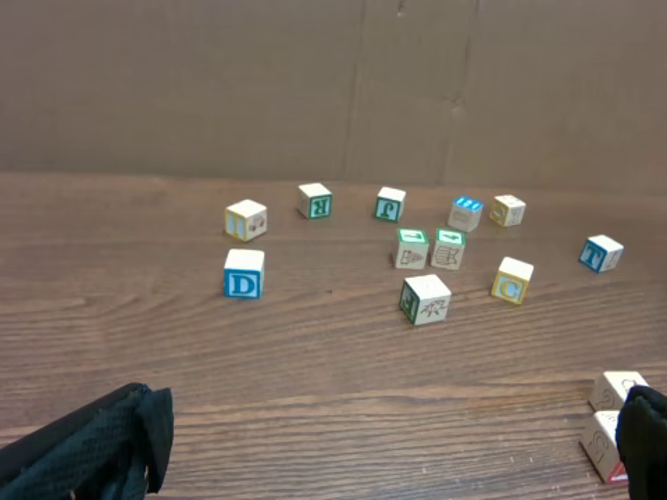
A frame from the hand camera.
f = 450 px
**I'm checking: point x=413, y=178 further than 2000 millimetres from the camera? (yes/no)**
no

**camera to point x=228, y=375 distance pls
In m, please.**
It's about 0.317 metres away.

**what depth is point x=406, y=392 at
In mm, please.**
Roughly 315 millimetres.

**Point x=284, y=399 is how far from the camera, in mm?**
Roughly 304 millimetres.

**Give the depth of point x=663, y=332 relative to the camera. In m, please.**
0.397 metres, roughly.

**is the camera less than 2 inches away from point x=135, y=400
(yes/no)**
no

